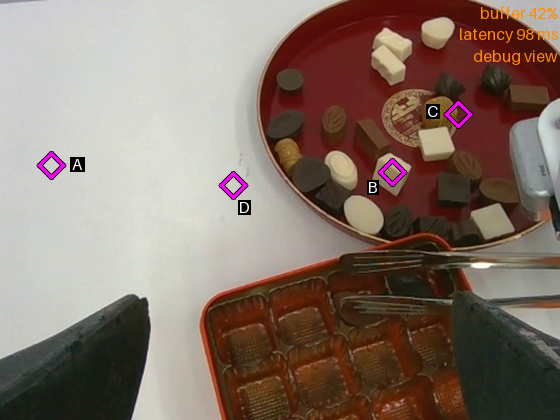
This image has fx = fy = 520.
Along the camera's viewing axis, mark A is 484 mm out.
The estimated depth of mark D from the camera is 465 mm.
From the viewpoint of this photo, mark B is 435 mm away.
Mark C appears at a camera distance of 472 mm.
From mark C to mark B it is 96 mm.
